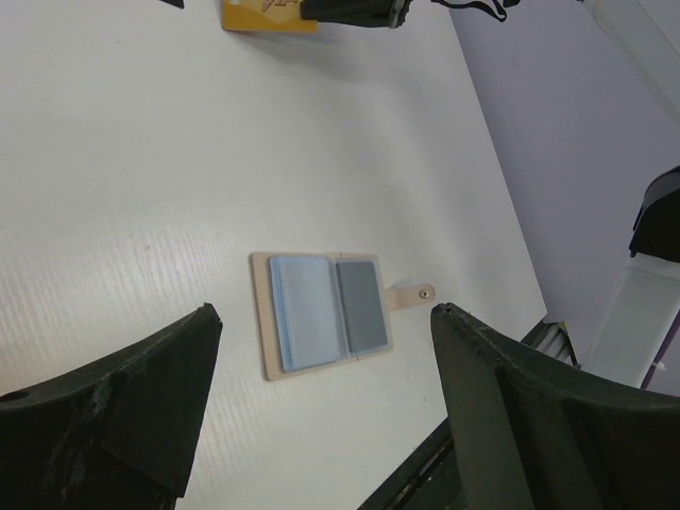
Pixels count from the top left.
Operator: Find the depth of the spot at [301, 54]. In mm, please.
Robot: It's roughly 448 millimeters from the lens.
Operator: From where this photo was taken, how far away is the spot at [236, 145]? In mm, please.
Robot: Depth: 358 millimeters.
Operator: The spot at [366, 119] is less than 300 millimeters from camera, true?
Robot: no
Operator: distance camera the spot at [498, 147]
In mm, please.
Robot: It's roughly 799 millimeters from the lens.
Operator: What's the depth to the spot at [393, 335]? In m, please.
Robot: The camera is 0.448 meters from the spot at [393, 335].
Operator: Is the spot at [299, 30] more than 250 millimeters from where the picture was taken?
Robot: yes
